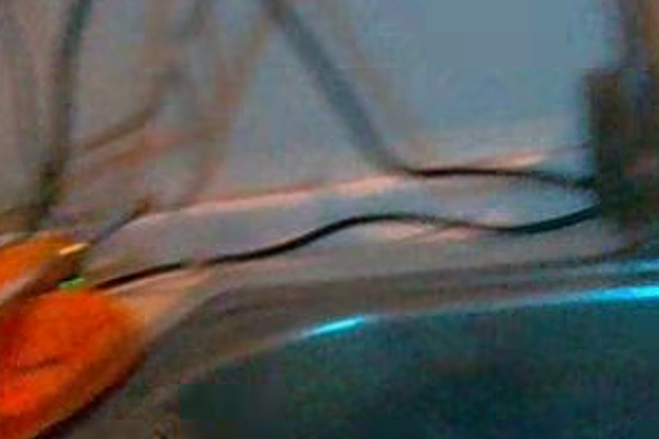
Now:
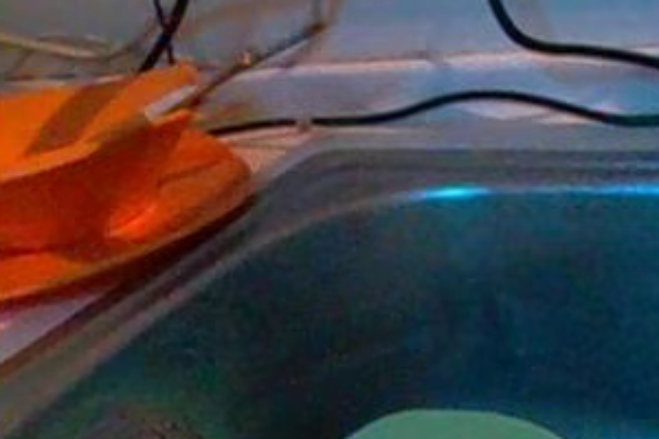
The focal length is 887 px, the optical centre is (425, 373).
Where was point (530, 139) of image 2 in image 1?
[422, 259]
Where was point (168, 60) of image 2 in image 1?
[55, 216]
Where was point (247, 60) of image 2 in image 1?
[136, 208]
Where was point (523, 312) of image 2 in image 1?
[436, 434]
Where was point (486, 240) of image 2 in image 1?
[389, 366]
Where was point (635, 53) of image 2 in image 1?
[510, 167]
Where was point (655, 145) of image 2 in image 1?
[545, 254]
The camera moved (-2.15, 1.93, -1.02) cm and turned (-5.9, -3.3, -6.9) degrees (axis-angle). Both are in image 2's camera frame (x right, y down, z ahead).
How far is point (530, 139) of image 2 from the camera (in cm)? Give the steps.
Same point in image 1: (422, 259)
Lens distortion: small
Without the rotation = (422, 259) rotated by (5.9, 3.3, 6.9) degrees = (493, 168)
Parallax in x = 493 - 530 = -37 px
Pixels from centre = 493 - 425 = 68 px
Depth = (focal length · move right - pixels from centre · move ahead) / parallax = (887 · (-2.15) - 68 · (-1.02)) / (-37) = (-1907.05 - (-69.36)) / (-37) = -1837.69 / (-37) = 49.7 cm
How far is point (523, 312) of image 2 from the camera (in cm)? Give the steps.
Same point in image 1: (436, 434)
Lens distortion: small
Without the rotation = (436, 434) rotated by (5.9, 3.3, 6.9) degrees = (485, 347)
Parallax in x = 485 - 523 = -38 px
Pixels from centre = 485 - 425 = 60 px
Depth = (focal length · move right - pixels from centre · move ahead) / parallax = (887 · (-2.15) - 60 · (-1.02)) / (-38) = (-1907.05 - (-61.2)) / (-38) = -1845.85 / (-38) = 48.6 cm
